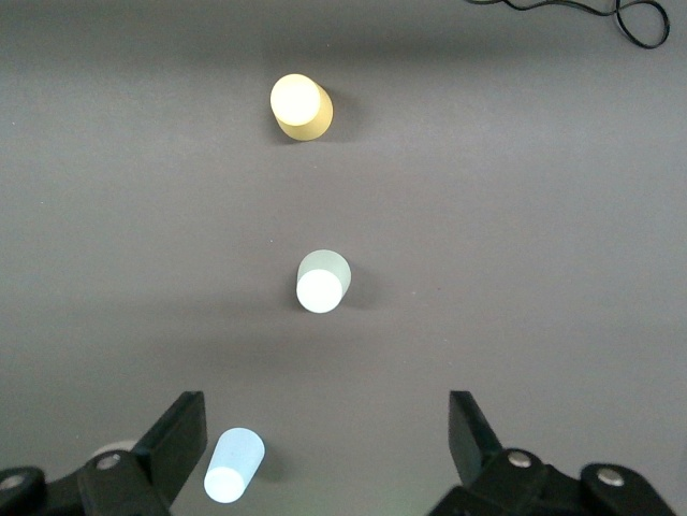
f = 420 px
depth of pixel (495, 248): 58 centimeters
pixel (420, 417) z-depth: 64 centimeters
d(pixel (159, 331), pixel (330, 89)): 43 centimeters
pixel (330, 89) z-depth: 55 centimeters
